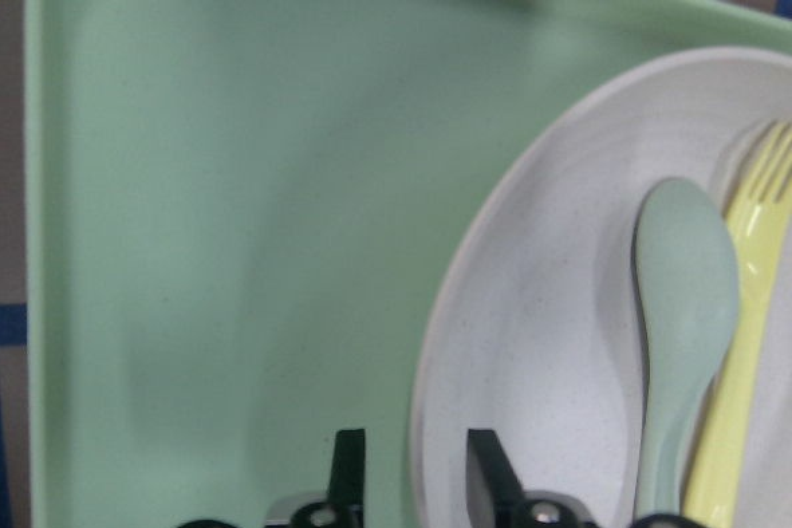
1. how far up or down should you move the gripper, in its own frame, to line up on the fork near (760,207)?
2.5in up
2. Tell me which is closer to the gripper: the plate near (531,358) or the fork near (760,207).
The plate
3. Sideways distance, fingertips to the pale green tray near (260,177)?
1.6in to the left
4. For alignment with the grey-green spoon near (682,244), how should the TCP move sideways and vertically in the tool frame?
3.1in to the right; 2.1in up
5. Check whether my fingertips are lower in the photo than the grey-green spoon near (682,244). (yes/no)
Yes
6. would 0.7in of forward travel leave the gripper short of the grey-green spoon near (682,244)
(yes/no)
Yes
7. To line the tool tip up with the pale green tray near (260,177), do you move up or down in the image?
Up
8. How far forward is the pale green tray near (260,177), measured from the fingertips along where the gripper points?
0.6in
